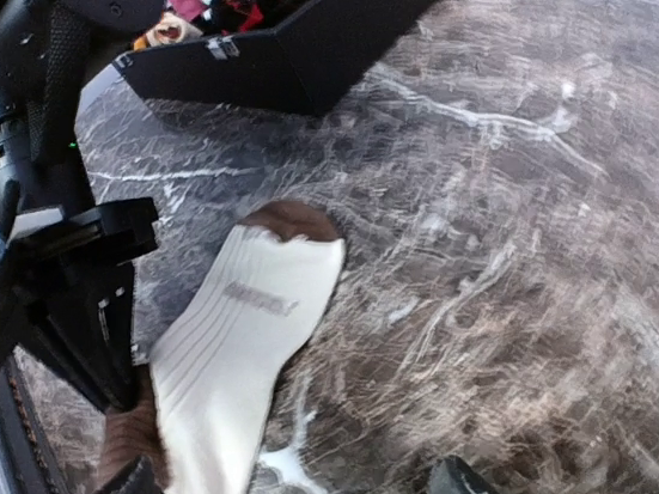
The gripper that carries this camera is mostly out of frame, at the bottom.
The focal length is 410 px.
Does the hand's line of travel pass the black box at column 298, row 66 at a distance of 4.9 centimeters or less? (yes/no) no
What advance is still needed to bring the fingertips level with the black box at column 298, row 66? roughly 22.4 centimeters
